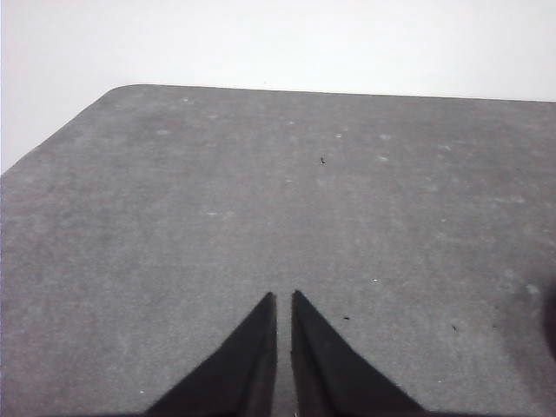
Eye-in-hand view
> In this picture, how far from the camera is the spot at pixel (464, 360)?
Depth: 24.5 centimeters.
> Give me the range from the camera to the spot at pixel (86, 310).
Depth: 26.4 centimeters.
> Which lies at a shorter distance from the camera: the spot at pixel (73, 76) or the spot at pixel (101, 236)?
That's the spot at pixel (101, 236).
> what depth is the spot at pixel (401, 220) at
Its depth is about 37.1 centimeters.
> Let me know the depth of the spot at pixel (74, 62).
Looks like 66.8 centimeters.
> Please tell me the depth of the spot at pixel (500, 311) as seen from the camera.
About 28.0 centimeters.
